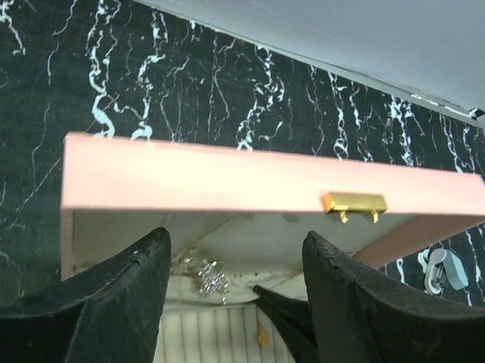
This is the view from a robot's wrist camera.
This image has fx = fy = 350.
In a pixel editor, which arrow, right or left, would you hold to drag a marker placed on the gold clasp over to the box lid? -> Left
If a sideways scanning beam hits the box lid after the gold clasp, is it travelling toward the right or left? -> Left
